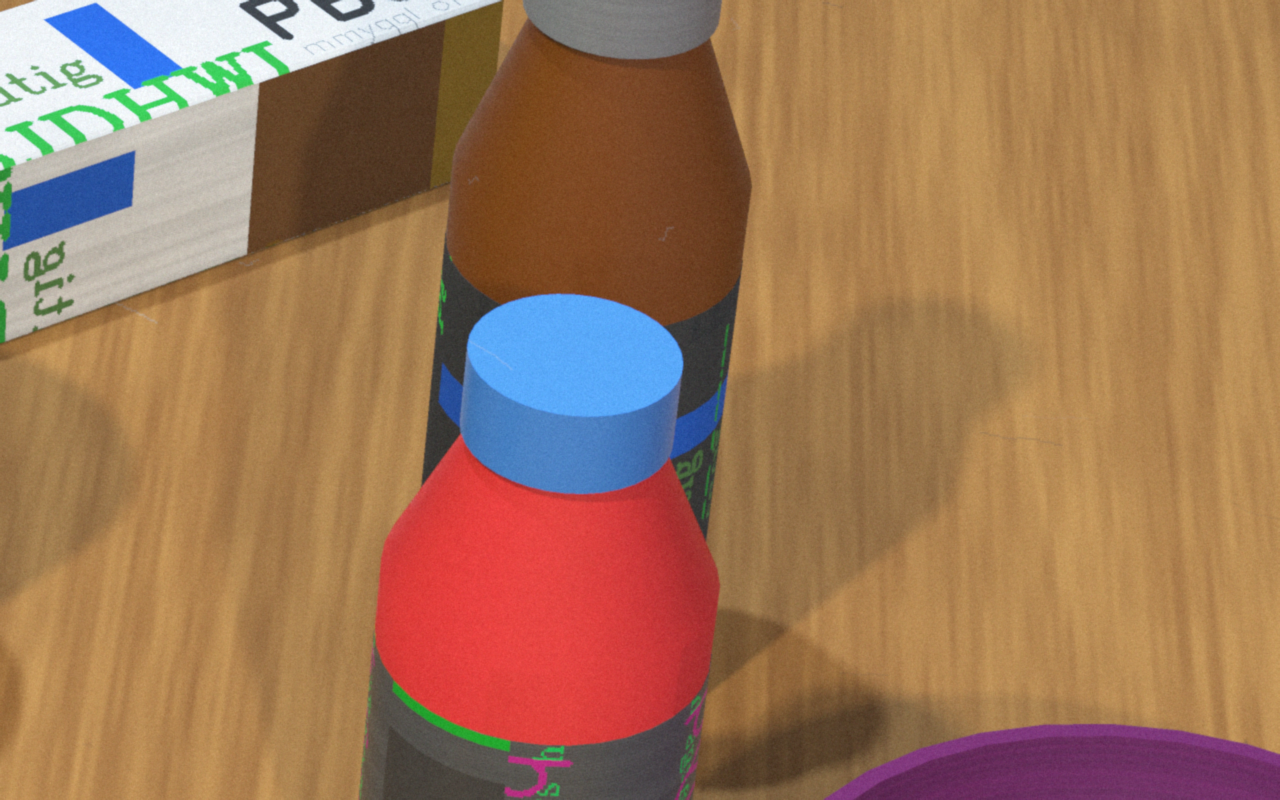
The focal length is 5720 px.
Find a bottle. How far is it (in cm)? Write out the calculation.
Position in the image: (547, 577)
Endpoints: (386, 539), (717, 570)
Size in the image = √((717 − 386)² + (570 − 539)²) = 332 px
Real size ≈ 4.7 cm
Depth = focal length × real size ÷ size in the image = 5720 × 4.7 ÷ 332 = 81.0 cm
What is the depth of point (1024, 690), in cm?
94.3
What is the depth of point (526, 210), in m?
0.862
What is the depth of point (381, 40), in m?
1.021
